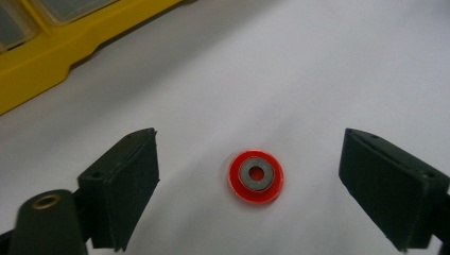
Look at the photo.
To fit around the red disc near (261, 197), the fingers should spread 3 cm.
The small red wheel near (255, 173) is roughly 3 cm across.
